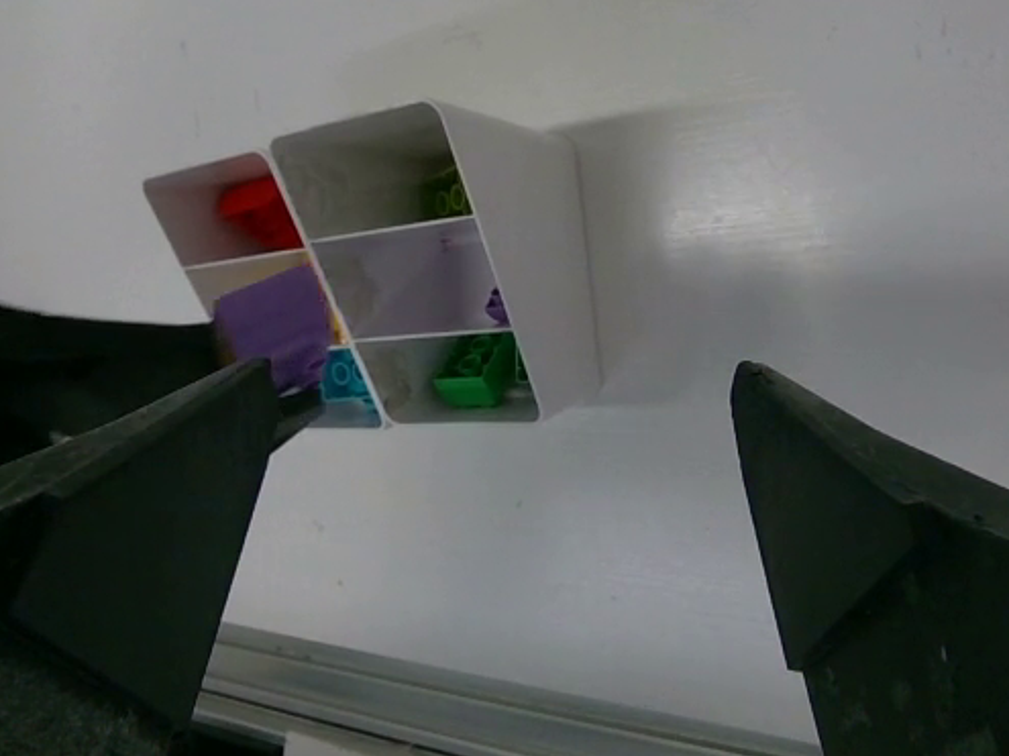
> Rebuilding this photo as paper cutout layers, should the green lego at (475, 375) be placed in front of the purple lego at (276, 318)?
no
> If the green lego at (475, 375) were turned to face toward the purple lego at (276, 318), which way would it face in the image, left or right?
left
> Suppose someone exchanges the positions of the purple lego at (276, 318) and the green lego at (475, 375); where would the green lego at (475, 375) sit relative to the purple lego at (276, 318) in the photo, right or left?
left
